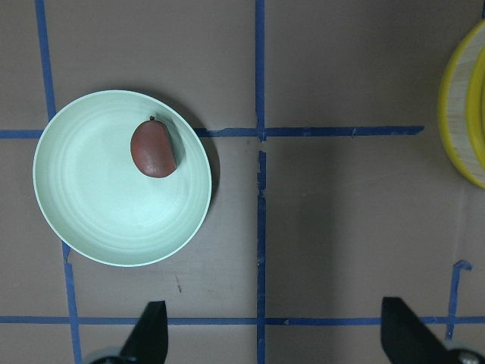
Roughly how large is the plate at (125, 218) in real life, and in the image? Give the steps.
Actual size ≈ 19.7 cm
Edge pixels: (33, 178), (210, 178)
Size in pixels = 210 - 33 = 177 px
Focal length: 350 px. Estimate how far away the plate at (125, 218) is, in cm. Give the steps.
Distance = focal length * actual size / size in pixels = 350 * 19.7 / 177 = 39.0 cm
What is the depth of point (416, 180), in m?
0.41
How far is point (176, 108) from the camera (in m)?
0.40
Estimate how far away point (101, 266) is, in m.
0.44
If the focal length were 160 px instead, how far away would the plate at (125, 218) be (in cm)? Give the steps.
Distance = focal length * actual size / size in pixels = 160 * 19.7 / 177 = 17.8 cm
